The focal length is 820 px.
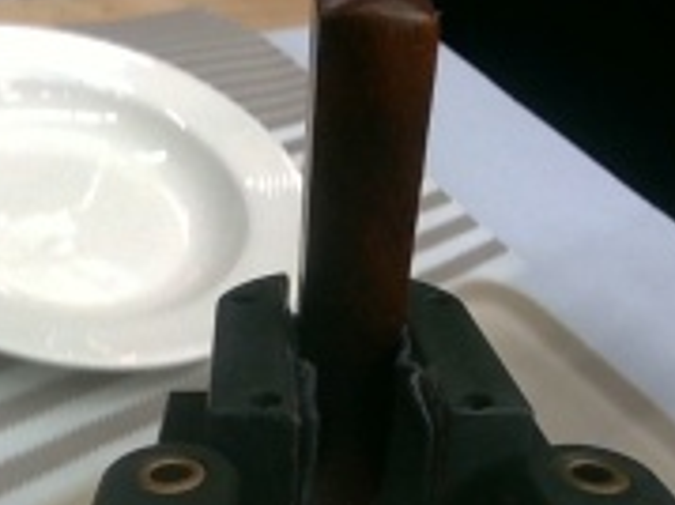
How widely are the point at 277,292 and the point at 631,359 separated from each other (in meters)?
0.388

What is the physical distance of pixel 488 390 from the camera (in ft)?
0.264

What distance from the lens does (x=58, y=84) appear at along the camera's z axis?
1.282ft

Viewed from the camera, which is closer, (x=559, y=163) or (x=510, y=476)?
(x=510, y=476)

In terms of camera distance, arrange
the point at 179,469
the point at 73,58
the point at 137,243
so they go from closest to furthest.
the point at 179,469
the point at 137,243
the point at 73,58

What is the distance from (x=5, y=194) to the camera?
13.68 inches

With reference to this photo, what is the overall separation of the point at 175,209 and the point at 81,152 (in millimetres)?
53

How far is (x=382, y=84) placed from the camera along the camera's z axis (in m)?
0.078

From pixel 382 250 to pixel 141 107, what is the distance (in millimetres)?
343

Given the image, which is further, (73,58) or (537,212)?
(537,212)

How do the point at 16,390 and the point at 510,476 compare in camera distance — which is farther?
the point at 16,390

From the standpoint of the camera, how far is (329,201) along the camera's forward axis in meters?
0.083

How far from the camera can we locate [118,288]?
0.333m

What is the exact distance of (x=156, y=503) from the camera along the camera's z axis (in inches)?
2.54

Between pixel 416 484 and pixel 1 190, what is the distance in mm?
313

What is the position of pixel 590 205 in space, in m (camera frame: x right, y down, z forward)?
(0.166, -0.030, 0.569)

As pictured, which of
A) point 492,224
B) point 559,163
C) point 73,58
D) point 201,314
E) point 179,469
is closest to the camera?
point 179,469

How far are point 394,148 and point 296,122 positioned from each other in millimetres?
426

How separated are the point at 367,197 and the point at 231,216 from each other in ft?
0.982

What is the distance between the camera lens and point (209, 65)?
51.6 cm

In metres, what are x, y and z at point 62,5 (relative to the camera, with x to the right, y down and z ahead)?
(-0.183, -0.163, 0.539)

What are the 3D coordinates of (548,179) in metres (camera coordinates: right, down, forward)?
(0.140, -0.048, 0.573)

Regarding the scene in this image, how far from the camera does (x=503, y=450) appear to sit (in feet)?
0.252
